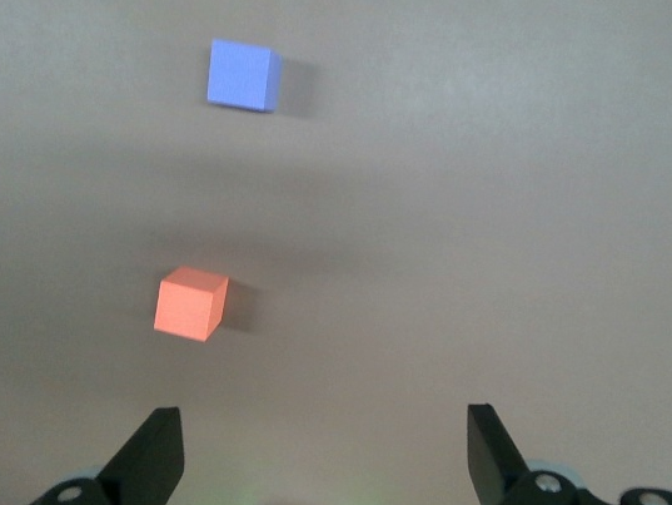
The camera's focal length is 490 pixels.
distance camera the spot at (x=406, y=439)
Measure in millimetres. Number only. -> 653
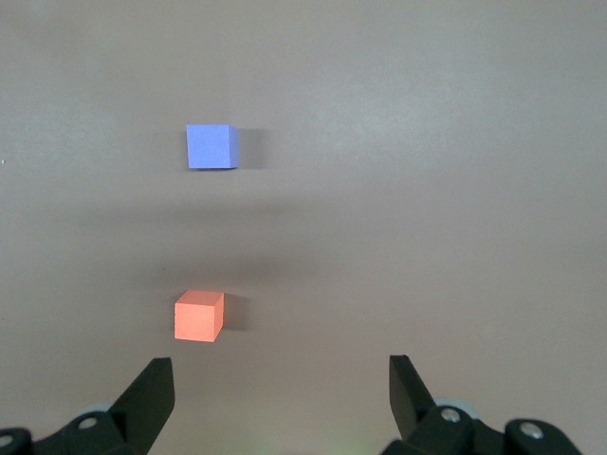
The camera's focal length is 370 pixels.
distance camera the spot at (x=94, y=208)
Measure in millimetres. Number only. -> 596
